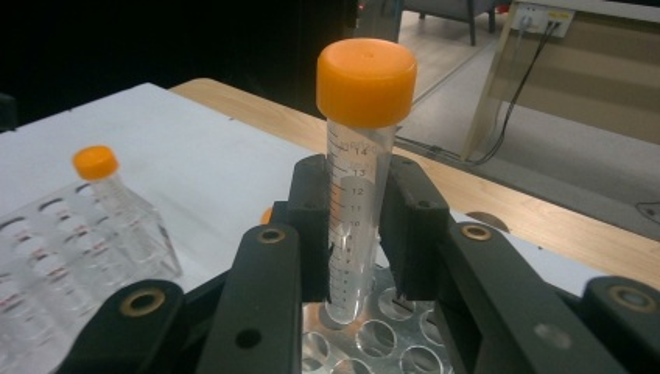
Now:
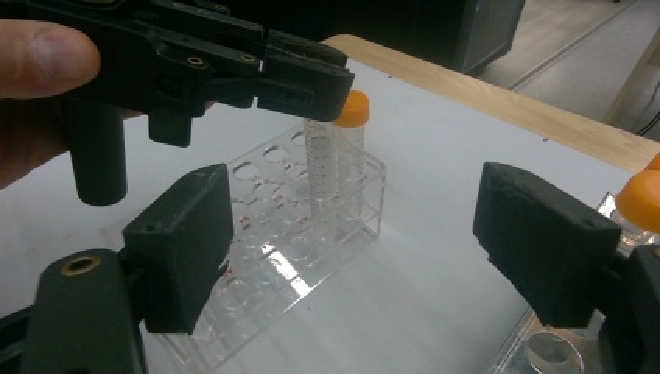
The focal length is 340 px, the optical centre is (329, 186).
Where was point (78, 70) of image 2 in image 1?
out of view
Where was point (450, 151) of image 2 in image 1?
[269, 186]
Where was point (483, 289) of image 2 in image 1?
hidden
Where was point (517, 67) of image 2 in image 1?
hidden
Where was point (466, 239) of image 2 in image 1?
hidden
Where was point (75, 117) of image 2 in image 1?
out of view
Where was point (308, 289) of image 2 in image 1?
hidden
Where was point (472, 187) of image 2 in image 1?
hidden
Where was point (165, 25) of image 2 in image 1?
out of view
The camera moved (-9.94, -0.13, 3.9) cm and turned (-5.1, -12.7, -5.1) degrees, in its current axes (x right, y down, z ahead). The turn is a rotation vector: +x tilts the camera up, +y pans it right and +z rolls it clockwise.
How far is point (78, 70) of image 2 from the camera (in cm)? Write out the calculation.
Match in image 1: out of view, so can't triangulate
Depth ≈ 10.6 cm
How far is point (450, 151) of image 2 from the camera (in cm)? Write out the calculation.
Match in image 1: (269, 186)
Lens distortion: small
Without the rotation = (269, 186) rotated by (5.1, 12.7, 5.1) degrees = (346, 154)
Shift in x = 346 − 450 = -104 px
Pixels from centre = 346 − 329 = 17 px
Depth = (focal length × move right − pixels from centre × move ahead) ÷ shift = (340 × (-9.94) − 17 × 3.9) ÷ (-104) = (-3379.6 − 66.3) ÷ (-104) = -3445.9 ÷ (-104) = 33.1 cm
